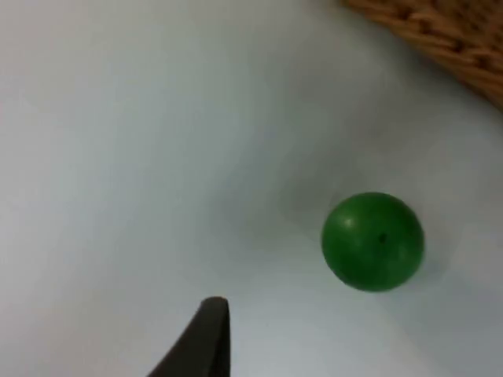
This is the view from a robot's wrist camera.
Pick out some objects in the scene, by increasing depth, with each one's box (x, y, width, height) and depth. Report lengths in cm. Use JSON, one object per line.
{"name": "brown wicker basket", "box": [343, 0, 160, 108], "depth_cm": 18.8}
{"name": "green ball", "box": [321, 192, 103, 99], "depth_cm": 19.6}

